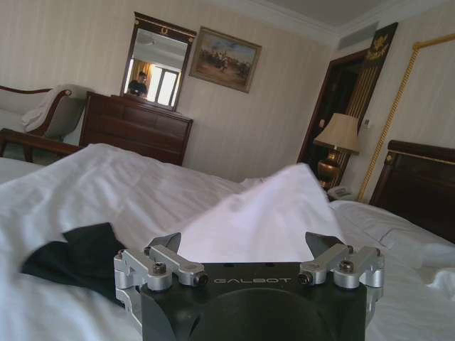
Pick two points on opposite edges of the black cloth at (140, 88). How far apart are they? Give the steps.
Real size ≈ 21.7 cm
Edges: (129, 86), (147, 90)
Size in pixels = √((147 - 129)² + (90 - 86)²) = 18 px
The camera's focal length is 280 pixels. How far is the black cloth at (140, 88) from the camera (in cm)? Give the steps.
Depth = focal length · real size / size in pixels = 280 · 21.7 / 18 = 337.6 cm
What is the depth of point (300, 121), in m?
3.824
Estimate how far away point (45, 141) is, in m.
1.644
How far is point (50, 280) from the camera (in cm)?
50.1
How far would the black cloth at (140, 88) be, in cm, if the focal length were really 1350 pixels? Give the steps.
Depth = focal length · real size / size in pixels = 1350 · 21.7 / 18 = 1627.5 cm
